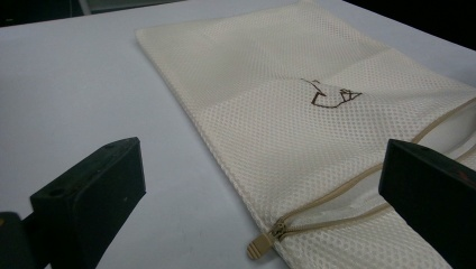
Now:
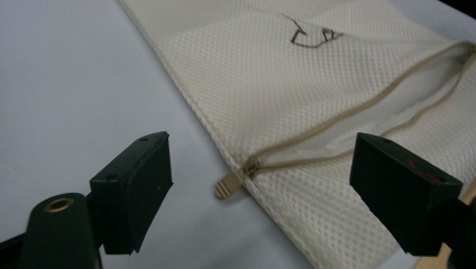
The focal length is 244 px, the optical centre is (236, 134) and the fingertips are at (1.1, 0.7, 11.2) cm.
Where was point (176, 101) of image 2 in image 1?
[212, 167]
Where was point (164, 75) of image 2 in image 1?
[201, 143]
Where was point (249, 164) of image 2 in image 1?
[277, 227]
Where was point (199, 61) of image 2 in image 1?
[230, 128]
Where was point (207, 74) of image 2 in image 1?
[237, 141]
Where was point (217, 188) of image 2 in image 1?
[248, 249]
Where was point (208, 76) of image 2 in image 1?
[238, 143]
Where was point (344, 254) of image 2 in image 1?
out of view
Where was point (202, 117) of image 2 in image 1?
[234, 181]
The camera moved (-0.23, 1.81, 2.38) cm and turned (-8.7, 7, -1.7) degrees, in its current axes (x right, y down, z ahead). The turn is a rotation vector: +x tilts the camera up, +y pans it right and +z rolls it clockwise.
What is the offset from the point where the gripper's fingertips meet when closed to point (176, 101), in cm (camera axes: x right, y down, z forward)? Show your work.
Same point in image 1: (212, 167)
Lens distortion: small
Corrected for the turn = (212, 167) rotated by (8.7, -7, 1.7) degrees = (181, 129)
Disparity in y = 129 - 101 = 28 px
Pixels from centre = 129 - 134 = -5 px
Depth = (focal length × move down - pixels from centre × move ahead) / disparity = (244 × 1.81 - (-5) × 2.38) / 28 = (441.64 - (-11.9)) / 28 = 453.54 / 28 = 16.2 cm
Right of the camera = (x - centre x) × depth / focal length = (176 - 236) × 16.2 / 244 = -4.0 cm
Down from the camera = (y - centre y) × depth / focal length = (101 - 134) × 16.2 / 244 = -2.2 cm
From the fingertips = (right, down, depth) - fingertips = (-4.0, -2.2, 16.2) - (1.1, 0.7, 11.2) = (-5.1, -2.9, 5.0) cm
Would the fingertips close on that exact spot? no
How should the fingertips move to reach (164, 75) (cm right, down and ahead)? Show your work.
Same point in image 1: (201, 143)
Lens distortion: small
Corrected for the turn = (201, 143) rotated by (8.7, -7, 1.7) degrees = (170, 104)
Disparity in y = 104 - 75 = 29 px
Pixels from centre = 104 - 134 = -30 px
Depth = (focal length × move down - pixels from centre × move ahead) / disparity = (244 × 1.81 - (-30) × 2.38) / 29 = (441.64 - (-71.4)) / 29 = 513.04 / 29 = 17.7 cm
Right of the camera = (x - centre x) × depth / focal length = (164 - 236) × 17.7 / 244 = -5.2 cm
Down from the camera = (y - centre y) × depth / focal length = (75 - 134) × 17.7 / 244 = -4.3 cm
From the fingertips = (right, down, depth) - fingertips = (-5.2, -4.3, 17.7) - (1.1, 0.7, 11.2) = (-6.3, -5.0, 6.5) cm
Would the fingertips close on that exact spot? no
